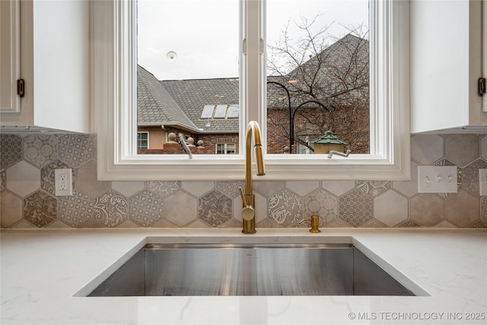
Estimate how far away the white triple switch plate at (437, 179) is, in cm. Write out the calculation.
Endpoints: (417, 179), (457, 179)
Physical size: about 17.2 cm
Apparent size = 457 - 417 = 40 px
Focal length: about 310 px
Distance from the camera = focal length * physical size / apparent size = 310 * 17.2 / 40 = 133.3 cm
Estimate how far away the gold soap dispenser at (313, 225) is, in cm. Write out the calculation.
Endpoints: (298, 223), (319, 223)
Physical size: about 8.4 cm
Apparent size = 319 - 298 = 21 px
Distance from the camera = focal length * physical size / apparent size = 310 * 8.4 / 21 = 124.0 cm
